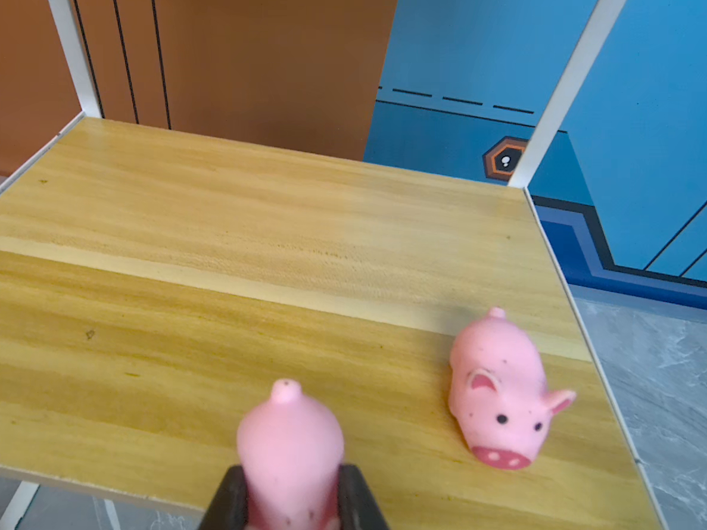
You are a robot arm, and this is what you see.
(1) I need to know if point [666, 9] is closer than 64 cm to the camera.
Solution: yep
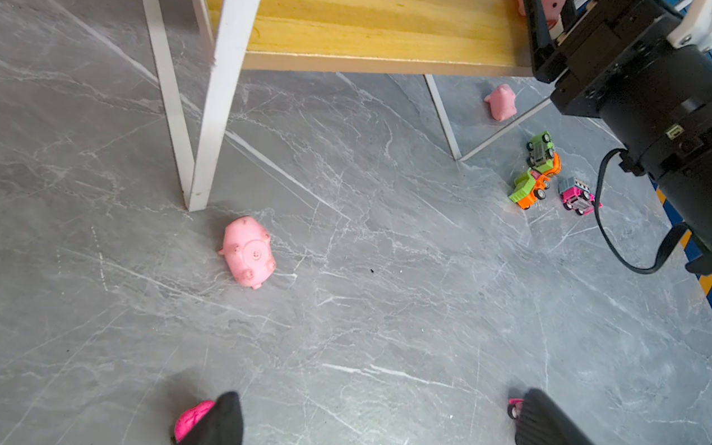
(2) I need to know if point [395, 12] is closer than 8 cm to the camera.
Solution: nope
